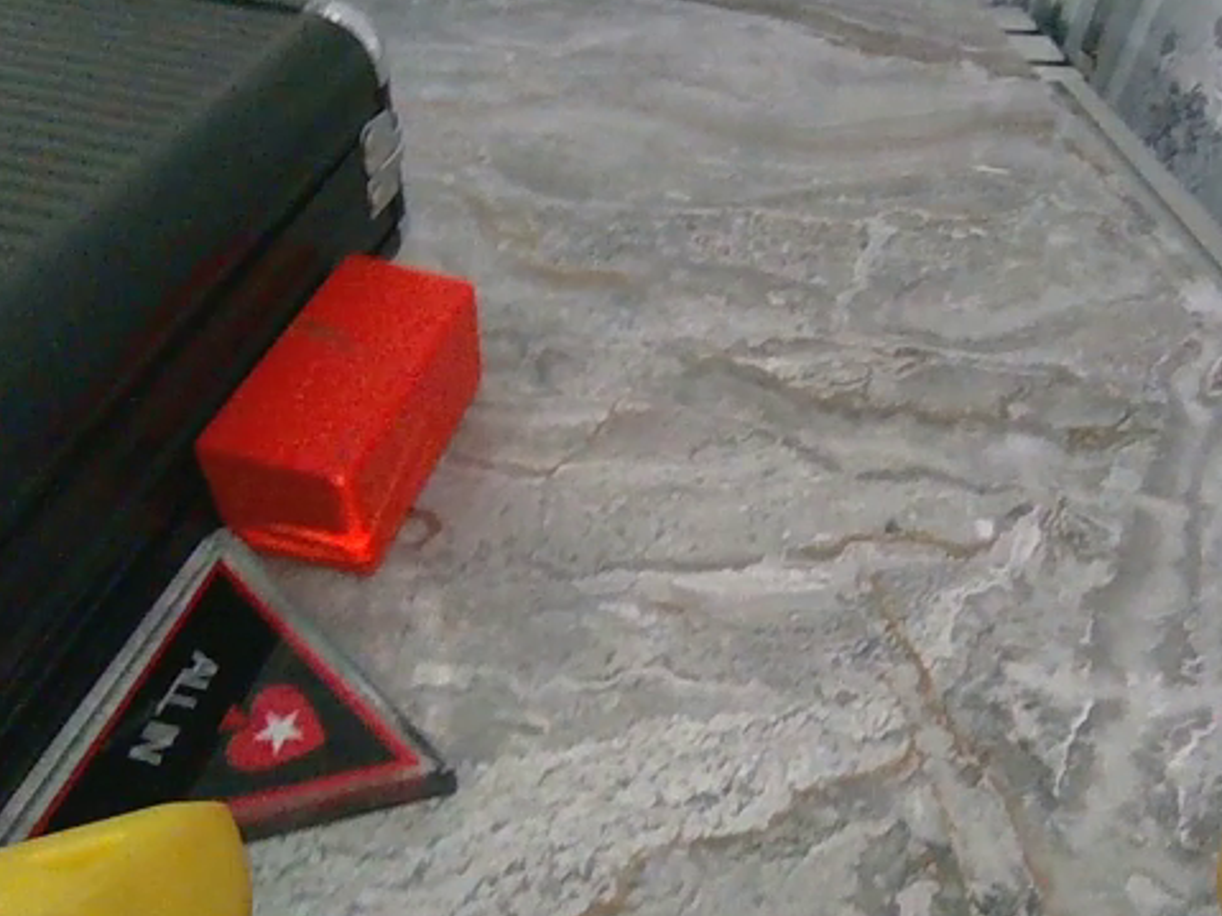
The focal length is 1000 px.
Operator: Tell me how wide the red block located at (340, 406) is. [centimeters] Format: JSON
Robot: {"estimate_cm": 3.9}
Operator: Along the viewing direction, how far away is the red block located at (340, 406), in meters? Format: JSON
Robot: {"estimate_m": 0.183}
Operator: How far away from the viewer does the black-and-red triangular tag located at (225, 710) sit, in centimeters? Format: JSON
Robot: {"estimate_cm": 16.6}
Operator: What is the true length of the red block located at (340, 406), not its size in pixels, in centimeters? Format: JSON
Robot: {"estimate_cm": 6.5}
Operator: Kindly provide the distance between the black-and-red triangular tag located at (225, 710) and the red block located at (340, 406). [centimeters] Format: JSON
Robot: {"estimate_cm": 5.6}
